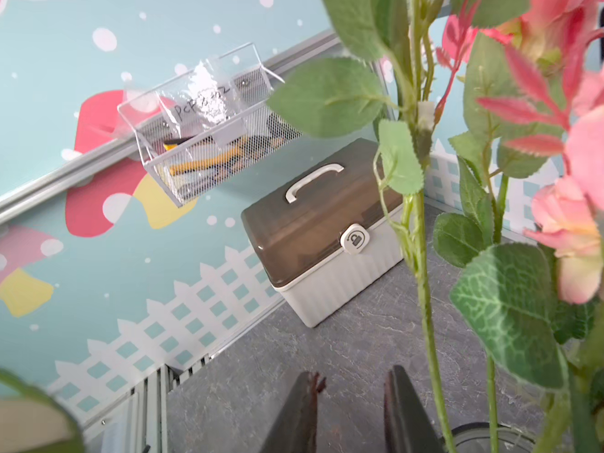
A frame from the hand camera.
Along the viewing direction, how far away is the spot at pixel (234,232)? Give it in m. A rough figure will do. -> 0.72 meters
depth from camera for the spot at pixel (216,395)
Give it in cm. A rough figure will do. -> 62 centimeters
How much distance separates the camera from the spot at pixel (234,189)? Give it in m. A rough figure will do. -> 0.69 meters
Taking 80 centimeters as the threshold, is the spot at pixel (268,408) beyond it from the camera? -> no
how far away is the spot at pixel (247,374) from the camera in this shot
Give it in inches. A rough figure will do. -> 25 inches
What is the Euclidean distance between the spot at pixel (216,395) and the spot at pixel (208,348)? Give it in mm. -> 184 millimeters
